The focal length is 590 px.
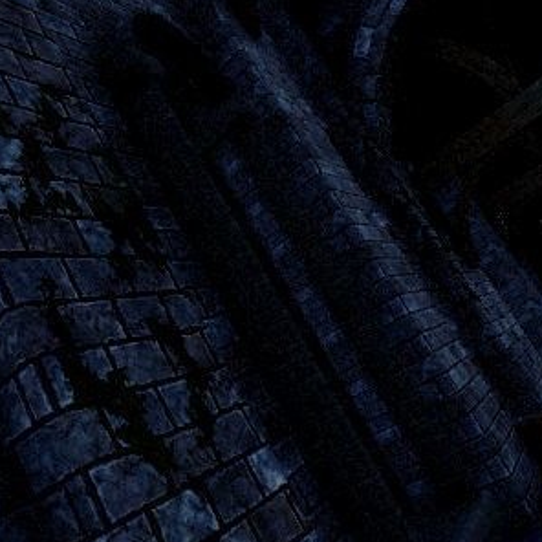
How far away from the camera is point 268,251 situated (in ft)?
15.3

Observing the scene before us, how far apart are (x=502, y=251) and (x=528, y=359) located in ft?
19.1

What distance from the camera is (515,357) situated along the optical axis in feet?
24.7

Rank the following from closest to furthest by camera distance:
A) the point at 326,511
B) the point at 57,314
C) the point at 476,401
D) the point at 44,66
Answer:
1. the point at 57,314
2. the point at 44,66
3. the point at 326,511
4. the point at 476,401

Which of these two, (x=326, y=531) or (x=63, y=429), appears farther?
(x=326, y=531)

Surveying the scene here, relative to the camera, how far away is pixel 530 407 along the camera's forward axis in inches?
290

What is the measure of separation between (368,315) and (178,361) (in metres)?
2.34

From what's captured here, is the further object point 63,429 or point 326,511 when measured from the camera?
point 326,511

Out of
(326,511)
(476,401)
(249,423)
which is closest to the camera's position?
(249,423)

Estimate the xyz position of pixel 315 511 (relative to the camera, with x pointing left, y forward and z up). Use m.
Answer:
(-0.22, 2.91, -1.22)

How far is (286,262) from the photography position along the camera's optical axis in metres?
4.57

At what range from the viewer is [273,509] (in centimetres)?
220

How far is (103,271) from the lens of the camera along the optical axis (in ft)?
7.27

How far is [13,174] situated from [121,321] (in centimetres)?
68

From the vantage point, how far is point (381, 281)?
518 centimetres

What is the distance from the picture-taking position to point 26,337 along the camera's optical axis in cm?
177

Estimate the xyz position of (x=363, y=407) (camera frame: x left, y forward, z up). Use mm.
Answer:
(-655, 4289, -1005)

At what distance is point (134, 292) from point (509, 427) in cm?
441

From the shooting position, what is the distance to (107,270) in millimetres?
2241

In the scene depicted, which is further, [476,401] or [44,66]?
[476,401]

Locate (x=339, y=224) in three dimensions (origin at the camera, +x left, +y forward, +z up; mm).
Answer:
(-587, 5350, 398)

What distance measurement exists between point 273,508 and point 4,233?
1.41 metres

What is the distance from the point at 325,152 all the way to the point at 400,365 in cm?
254
